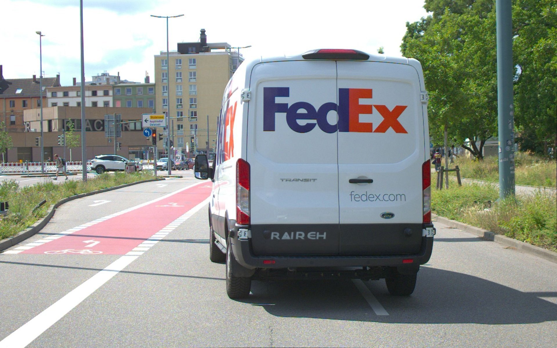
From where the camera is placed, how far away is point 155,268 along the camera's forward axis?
13434mm

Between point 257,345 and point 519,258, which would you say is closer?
point 257,345

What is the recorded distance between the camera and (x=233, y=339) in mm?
8413

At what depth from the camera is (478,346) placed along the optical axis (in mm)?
8134

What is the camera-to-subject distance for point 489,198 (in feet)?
76.4

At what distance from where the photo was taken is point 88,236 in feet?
61.8

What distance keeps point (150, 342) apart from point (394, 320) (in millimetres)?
2460

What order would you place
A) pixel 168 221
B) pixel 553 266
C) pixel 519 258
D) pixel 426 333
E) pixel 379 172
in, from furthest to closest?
pixel 168 221, pixel 519 258, pixel 553 266, pixel 379 172, pixel 426 333

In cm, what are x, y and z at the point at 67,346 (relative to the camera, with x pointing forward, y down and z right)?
(801, 141, -168)

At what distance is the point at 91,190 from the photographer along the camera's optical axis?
39.9 metres

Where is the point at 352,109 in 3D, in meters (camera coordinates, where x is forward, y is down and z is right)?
(9.37, -0.57, 0.71)

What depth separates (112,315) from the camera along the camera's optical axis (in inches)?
376

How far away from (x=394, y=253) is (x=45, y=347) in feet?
11.1

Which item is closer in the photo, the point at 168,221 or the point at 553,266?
the point at 553,266

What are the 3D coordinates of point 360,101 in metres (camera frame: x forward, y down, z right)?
(9.36, -0.64, 0.79)

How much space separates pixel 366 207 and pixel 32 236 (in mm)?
10283

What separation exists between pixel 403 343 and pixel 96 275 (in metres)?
5.57

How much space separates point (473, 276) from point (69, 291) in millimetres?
5112

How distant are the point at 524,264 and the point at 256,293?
18.9ft

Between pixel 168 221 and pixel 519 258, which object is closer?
pixel 519 258

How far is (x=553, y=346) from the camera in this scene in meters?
8.04

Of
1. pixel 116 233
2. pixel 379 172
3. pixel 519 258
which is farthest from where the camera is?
pixel 116 233

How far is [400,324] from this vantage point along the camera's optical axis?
916 centimetres
